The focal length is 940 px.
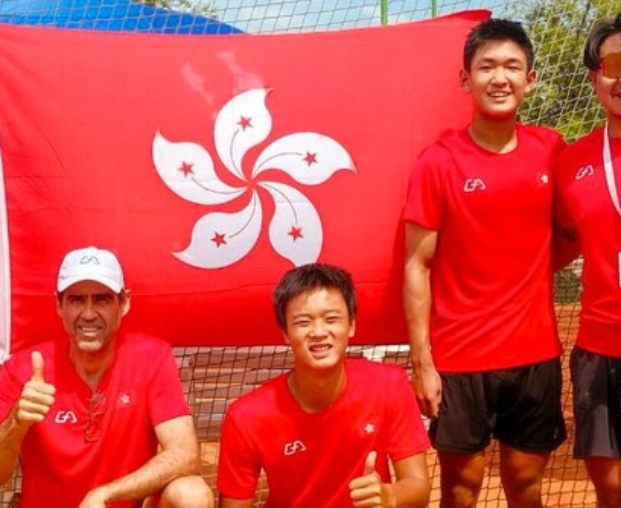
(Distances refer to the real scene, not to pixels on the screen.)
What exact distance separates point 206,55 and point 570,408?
5.02m

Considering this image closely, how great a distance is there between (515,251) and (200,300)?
1.29m

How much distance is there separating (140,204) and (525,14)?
4.46 m

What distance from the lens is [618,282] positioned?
329cm

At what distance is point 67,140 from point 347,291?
55.9 inches

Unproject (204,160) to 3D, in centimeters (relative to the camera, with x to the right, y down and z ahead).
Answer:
(-44, -39, 389)

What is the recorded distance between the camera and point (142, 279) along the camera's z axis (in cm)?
382

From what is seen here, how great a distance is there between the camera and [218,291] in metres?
3.89

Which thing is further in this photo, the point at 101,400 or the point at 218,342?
the point at 218,342

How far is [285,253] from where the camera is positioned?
12.8 ft

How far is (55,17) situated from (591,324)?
4056mm

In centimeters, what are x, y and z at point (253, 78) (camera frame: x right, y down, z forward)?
(-24, -74, 399)

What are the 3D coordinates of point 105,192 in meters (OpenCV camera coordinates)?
(-0.84, -0.25, 3.84)

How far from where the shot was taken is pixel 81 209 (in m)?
3.83

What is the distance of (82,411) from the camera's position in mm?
3315

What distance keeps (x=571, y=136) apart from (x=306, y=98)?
104 inches

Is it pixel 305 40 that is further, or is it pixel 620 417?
pixel 305 40

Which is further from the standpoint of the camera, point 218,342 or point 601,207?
point 218,342

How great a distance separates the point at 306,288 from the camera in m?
3.13

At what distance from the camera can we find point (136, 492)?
313 centimetres

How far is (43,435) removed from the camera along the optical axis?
3.28 meters
